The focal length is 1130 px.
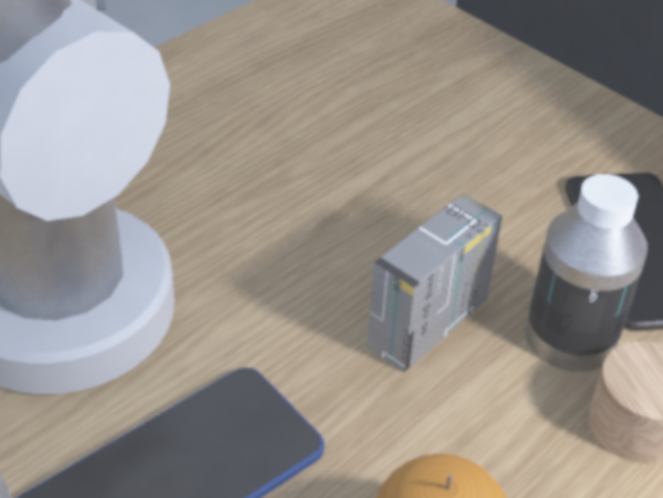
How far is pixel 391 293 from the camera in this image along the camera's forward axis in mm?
636

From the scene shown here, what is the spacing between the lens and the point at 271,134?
0.828 meters

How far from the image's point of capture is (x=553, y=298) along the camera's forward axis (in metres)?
0.645

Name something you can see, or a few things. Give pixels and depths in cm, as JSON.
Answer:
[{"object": "bottle", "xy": [587, 278], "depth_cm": 62.1}, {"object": "phone", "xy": [164, 484], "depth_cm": 59.8}, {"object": "cylinder", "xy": [645, 402], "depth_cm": 60.8}]

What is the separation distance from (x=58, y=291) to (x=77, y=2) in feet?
0.544

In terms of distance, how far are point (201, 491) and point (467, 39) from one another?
0.482 m

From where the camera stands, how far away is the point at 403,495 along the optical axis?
0.537m

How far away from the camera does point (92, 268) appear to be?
2.073ft

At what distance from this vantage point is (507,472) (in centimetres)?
62.0

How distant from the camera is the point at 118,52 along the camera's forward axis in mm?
538

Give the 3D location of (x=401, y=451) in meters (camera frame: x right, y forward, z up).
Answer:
(0.039, 0.628, -0.112)

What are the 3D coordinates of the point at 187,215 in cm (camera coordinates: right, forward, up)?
(-9.7, 76.2, 2.3)

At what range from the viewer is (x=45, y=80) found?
0.512 metres

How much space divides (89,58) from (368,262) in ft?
0.879
